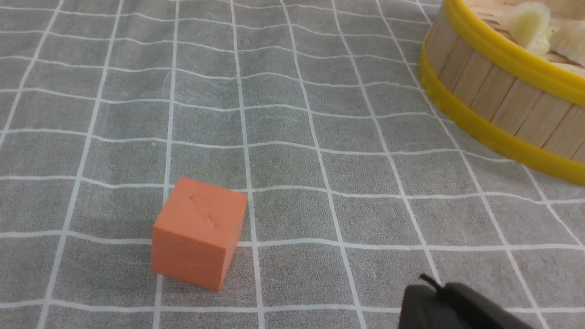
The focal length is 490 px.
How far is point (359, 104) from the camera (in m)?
0.36
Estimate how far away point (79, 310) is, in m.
0.22
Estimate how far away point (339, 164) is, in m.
0.31
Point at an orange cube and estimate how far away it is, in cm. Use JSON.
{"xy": [197, 227], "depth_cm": 21.7}
